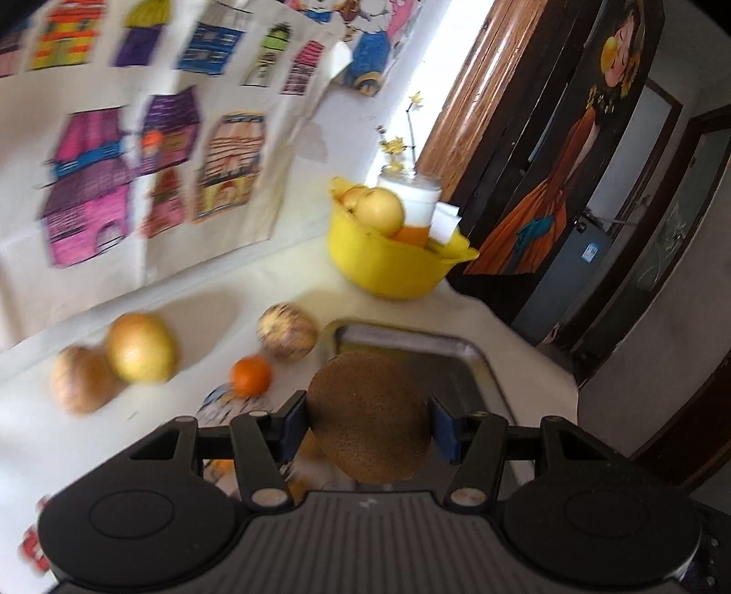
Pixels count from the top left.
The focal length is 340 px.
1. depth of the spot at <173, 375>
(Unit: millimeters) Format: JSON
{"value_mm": 237}
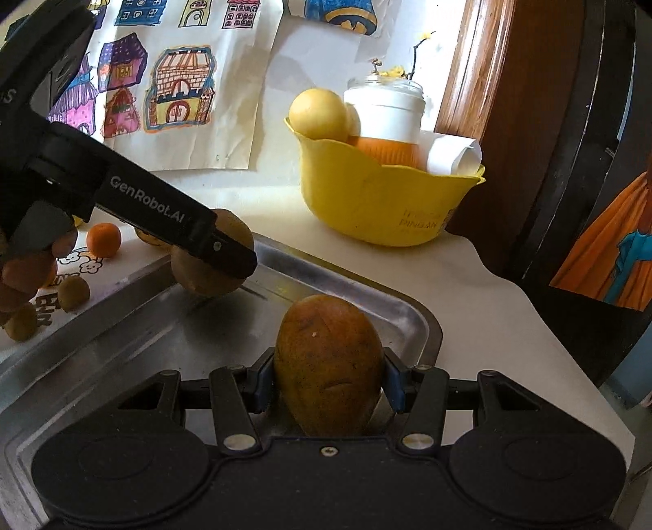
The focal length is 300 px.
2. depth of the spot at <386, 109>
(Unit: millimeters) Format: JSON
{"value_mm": 243}
